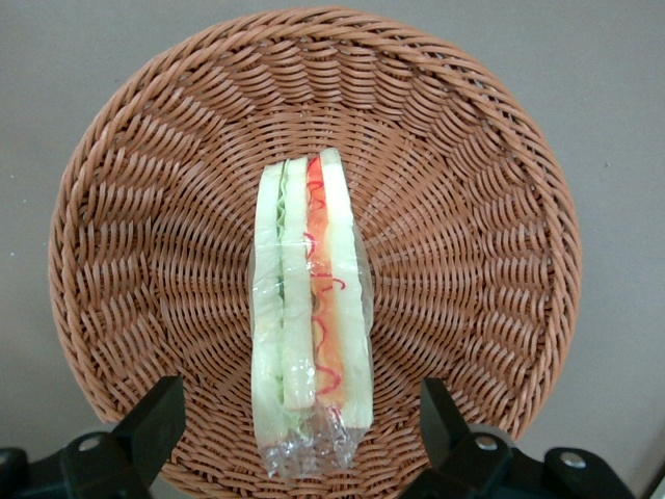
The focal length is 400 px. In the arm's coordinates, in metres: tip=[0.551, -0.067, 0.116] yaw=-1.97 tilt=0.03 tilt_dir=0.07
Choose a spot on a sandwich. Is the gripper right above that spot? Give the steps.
Sandwich: pixel (310, 321)
Spot straight below the gripper: (305, 384)
Error right in the picture ≈ 0.001 m
Error up in the picture ≈ 0.023 m
Picture right, in the arm's axes = (cos(yaw), sin(yaw)) = (cos(-1.97), sin(-1.97)) = (-0.389, -0.921)
Picture up, in the arm's axes = (-sin(yaw), cos(yaw)) = (0.921, -0.389)
Move = error right × picture right + error up × picture up = 0.001 × (-0.389, -0.921) + 0.023 × (0.921, -0.389) = (0.021, -0.010) m
Goal = tip + move = (0.551, -0.067) + (0.021, -0.010) = (0.572, -0.077) m
Length of the move = √(0.021² + (-0.010)²) = 0.023 m
Lined up (within 0.02 m)? 0.023 ≥ 0.02, so no
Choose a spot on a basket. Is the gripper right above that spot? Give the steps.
Basket: pixel (469, 208)
Spot straight below the gripper: (305, 384)
Error right in the picture ≈ 0.097 m
Error up in the picture ≈ 0.067 m
Picture right, in the arm's axes = (cos(yaw), sin(yaw)) = (cos(-1.97), sin(-1.97)) = (-0.389, -0.921)
Picture up, in the arm's axes = (-sin(yaw), cos(yaw)) = (0.921, -0.389)
Move = error right × picture right + error up × picture up = 0.097 × (-0.389, -0.921) + 0.067 × (0.921, -0.389) = (0.024, -0.115) m
Goal = tip + move = (0.551, -0.067) + (0.024, -0.115) = (0.575, -0.182) m
Length of the move = √(0.024² + (-0.115)²) = 0.117 m
Lined up (within 0.02 m)? 0.117 ≥ 0.02, so no
